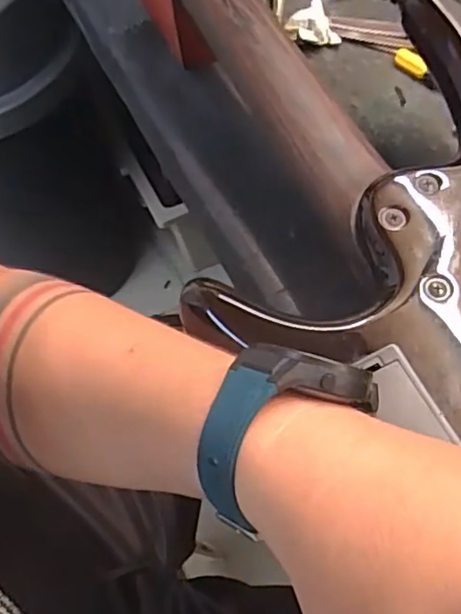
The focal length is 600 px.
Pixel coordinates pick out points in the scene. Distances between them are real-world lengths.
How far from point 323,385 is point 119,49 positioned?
1.502ft

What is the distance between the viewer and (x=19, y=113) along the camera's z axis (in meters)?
0.928

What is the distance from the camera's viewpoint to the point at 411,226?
13.12 inches

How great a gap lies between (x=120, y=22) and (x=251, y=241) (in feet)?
0.873

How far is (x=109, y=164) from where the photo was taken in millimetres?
1196

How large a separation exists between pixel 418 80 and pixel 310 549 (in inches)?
17.93

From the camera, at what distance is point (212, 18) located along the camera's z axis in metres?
0.449

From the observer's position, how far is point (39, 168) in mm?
1199

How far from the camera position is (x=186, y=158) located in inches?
19.37

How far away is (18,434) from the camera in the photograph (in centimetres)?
31.3

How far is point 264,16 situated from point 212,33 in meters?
0.038

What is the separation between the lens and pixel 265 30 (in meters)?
0.445

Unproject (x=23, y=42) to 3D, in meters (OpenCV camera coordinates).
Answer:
(-0.245, -0.321, 0.866)

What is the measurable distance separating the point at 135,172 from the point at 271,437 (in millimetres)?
1065

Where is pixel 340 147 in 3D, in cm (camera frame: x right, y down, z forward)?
(7.3, -9.9, 39.2)

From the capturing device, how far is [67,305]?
317mm

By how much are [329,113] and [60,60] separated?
57.5cm

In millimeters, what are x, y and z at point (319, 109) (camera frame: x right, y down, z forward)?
(61, -125, 406)
